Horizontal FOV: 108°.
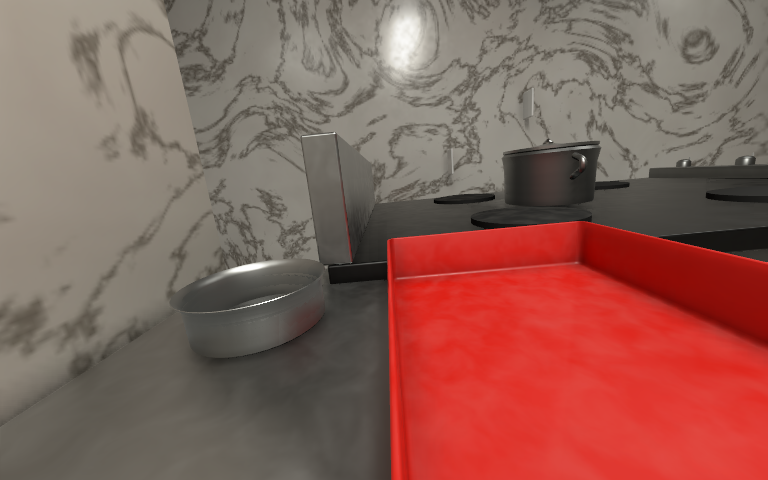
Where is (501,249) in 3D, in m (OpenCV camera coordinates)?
(0.230, 0.019, 0.549)

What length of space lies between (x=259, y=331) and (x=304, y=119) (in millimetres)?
1772

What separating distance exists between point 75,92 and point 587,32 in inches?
94.00

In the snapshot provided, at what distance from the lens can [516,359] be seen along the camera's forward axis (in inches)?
11.84

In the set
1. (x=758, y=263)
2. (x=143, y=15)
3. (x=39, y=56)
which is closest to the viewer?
(x=758, y=263)

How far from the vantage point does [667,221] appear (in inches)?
26.30

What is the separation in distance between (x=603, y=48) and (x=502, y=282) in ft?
6.91

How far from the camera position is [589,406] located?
9.28 inches

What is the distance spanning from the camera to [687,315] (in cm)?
34.9

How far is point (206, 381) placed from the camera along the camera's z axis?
322 mm

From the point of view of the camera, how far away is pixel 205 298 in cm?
46.4

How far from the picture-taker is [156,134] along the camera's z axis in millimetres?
530

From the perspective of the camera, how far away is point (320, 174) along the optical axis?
0.54 meters

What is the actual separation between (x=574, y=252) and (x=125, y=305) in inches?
31.11

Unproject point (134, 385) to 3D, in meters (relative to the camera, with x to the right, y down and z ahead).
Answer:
(-0.292, 0.170, 0.328)

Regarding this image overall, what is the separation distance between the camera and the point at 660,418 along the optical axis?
219mm

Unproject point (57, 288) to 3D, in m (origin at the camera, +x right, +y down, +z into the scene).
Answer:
(-0.411, 0.061, 0.352)

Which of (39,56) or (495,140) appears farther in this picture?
(495,140)

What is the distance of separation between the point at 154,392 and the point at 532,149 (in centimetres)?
121.1

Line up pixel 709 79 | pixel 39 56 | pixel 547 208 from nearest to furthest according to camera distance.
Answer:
pixel 39 56 → pixel 547 208 → pixel 709 79

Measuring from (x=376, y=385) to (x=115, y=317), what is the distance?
1.373 feet

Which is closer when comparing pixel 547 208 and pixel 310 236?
pixel 547 208
